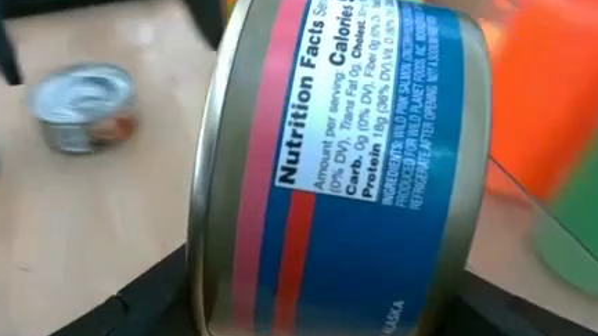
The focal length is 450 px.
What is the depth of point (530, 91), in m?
0.256
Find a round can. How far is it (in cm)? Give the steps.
Pixel: (339, 165)
Opposite edges: (198, 150), (482, 190)
Size in the image = sqrt((482 - 198)**2 + (190 - 150)**2) = 287 px
Physical size ~ 4.5 cm
Depth = focal length * physical size / size in the image = 450 * 4.5 / 287 = 7.1 cm
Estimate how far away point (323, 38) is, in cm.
7.4
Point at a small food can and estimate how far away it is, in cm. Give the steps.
Pixel: (85, 96)
Opposite edges: (34, 110), (133, 106)
Size in the image = sqrt((133 - 34)**2 + (110 - 106)**2) = 99 px
Physical size ~ 7.5 cm
Depth = focal length * physical size / size in the image = 450 * 7.5 / 99 = 34.1 cm
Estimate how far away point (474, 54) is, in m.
0.075
